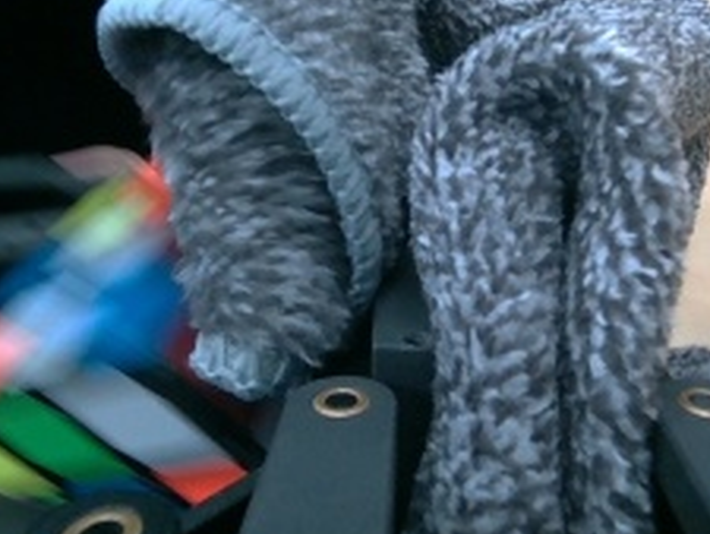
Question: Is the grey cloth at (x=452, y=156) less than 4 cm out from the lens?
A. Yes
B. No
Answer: B

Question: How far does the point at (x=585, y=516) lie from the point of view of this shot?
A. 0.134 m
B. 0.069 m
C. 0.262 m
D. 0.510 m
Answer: B

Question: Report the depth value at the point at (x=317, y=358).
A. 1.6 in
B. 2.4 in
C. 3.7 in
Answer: C

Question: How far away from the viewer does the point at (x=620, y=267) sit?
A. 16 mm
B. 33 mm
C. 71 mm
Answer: C

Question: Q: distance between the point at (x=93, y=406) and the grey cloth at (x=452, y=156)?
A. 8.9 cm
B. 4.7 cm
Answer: A

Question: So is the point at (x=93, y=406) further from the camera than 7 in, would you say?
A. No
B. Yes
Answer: A

